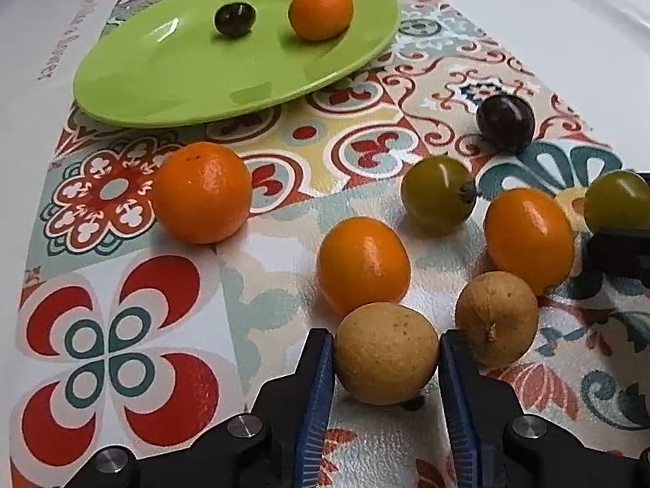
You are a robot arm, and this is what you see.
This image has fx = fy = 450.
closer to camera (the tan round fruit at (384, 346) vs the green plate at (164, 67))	the tan round fruit
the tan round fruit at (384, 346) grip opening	0.026 metres
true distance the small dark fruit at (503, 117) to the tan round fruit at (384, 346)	0.128 metres
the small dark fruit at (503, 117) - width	0.028 metres
